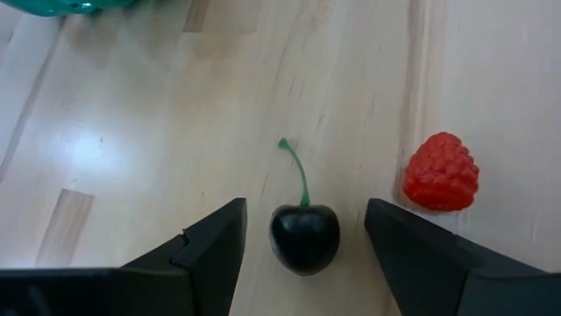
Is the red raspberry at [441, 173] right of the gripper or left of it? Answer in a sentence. For alignment with the red raspberry at [441, 173], the direction of travel is right.
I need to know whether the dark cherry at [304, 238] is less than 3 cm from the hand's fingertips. yes
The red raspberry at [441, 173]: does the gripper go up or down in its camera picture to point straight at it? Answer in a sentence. In image space, the end effector points at the red raspberry at [441, 173] after moving up.
